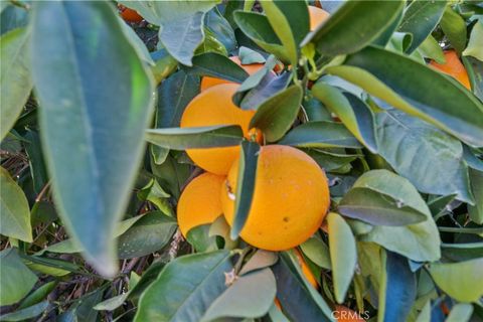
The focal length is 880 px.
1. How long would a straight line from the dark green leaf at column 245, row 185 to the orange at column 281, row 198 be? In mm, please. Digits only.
46
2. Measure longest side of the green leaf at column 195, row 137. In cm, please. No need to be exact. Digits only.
7
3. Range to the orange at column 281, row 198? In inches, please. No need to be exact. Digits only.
25
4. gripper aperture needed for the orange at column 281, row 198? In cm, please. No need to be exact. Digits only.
8
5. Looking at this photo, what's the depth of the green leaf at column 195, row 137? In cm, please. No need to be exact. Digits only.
62
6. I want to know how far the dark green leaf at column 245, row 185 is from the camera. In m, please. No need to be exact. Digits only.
0.60
